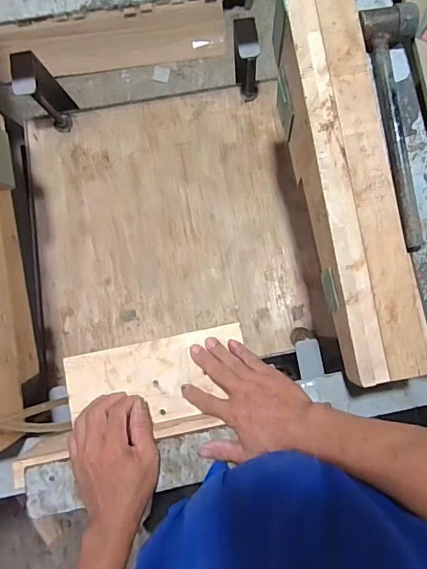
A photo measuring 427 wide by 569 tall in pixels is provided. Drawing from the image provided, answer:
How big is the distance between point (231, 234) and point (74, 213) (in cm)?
39.9

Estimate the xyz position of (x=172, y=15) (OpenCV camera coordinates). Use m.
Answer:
(-0.141, -0.909, 1.322)

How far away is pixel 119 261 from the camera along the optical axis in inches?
41.51

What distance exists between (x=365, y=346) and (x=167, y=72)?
1.24m

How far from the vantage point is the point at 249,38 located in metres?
0.88

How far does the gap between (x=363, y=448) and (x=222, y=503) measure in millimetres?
152

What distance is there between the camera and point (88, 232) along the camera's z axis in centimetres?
106.5

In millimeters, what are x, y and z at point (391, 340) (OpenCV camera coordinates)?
(234, 71, 536)

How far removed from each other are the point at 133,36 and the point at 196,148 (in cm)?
61.0

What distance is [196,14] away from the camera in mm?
1319

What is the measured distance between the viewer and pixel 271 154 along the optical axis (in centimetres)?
105.4

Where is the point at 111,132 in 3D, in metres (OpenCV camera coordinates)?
(-0.269, -0.407, 1.092)

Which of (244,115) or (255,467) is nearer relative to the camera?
(255,467)

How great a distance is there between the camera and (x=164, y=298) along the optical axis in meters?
1.03

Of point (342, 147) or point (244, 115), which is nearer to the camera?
point (342, 147)

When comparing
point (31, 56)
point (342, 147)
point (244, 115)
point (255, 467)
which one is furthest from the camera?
point (244, 115)

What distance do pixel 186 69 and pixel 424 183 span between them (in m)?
1.13

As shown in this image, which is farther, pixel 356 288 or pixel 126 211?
pixel 126 211

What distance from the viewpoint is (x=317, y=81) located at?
513 mm

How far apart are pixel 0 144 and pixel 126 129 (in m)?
0.43

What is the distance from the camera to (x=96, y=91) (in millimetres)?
1421

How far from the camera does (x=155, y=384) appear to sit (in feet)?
2.01

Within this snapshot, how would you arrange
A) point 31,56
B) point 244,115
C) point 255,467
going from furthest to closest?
point 244,115 → point 31,56 → point 255,467
